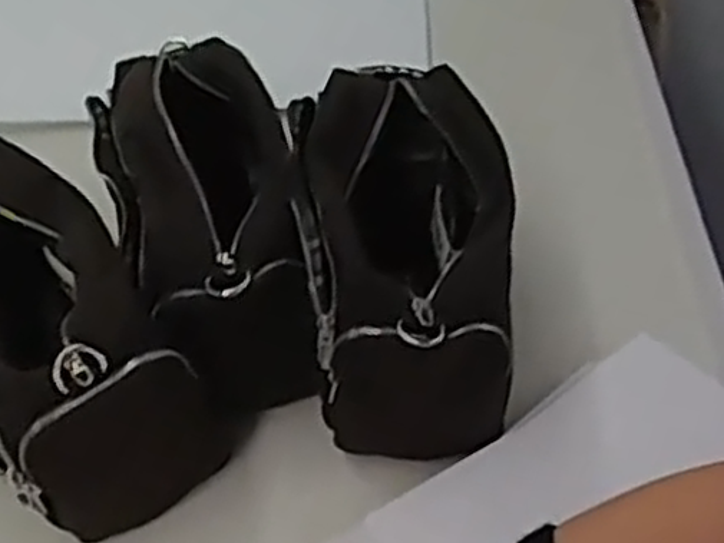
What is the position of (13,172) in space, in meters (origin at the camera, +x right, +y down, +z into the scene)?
(-0.226, -0.065, 0.678)

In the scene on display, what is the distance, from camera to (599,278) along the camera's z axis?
39.71 inches

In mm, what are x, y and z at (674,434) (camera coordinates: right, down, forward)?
(196, 102, 634)

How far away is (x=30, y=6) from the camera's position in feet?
5.177

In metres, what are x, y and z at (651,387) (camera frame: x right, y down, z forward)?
(0.187, 0.075, 0.653)

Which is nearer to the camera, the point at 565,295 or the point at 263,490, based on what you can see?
the point at 263,490

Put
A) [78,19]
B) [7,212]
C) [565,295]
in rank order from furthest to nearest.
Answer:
[78,19] → [565,295] → [7,212]

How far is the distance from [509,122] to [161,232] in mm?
490

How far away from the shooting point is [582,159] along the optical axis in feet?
3.309

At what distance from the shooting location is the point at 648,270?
39.61 inches

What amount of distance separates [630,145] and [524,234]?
13.8 cm

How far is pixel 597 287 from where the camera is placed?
1.008 metres

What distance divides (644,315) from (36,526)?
1.989 feet

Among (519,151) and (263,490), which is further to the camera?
(519,151)

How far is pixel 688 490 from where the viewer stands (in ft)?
1.463

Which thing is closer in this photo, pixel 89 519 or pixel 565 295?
pixel 89 519

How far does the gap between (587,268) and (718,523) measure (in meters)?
0.601

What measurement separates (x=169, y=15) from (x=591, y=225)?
2.884 ft

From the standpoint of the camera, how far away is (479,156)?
64.6 centimetres

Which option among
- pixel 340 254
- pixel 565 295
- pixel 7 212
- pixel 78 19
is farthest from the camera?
pixel 78 19

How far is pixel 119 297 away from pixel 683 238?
0.619 meters

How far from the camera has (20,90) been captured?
1649 mm

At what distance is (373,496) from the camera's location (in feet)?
2.120
